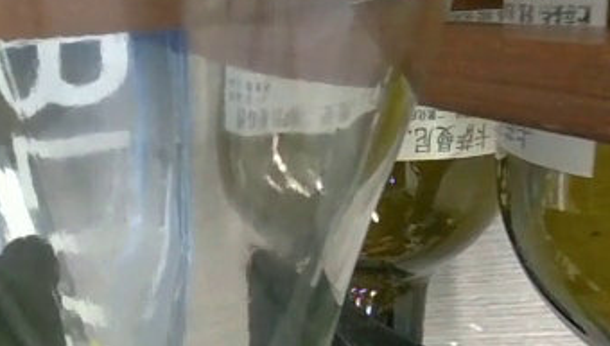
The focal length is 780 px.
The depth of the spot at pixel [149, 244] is 7.7 cm.
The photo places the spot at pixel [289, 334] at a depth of 8.9 cm.
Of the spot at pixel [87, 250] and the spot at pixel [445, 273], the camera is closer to the spot at pixel [87, 250].
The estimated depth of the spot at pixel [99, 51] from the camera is 6.9 cm.
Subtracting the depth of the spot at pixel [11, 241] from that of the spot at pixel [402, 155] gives 11.6 cm.
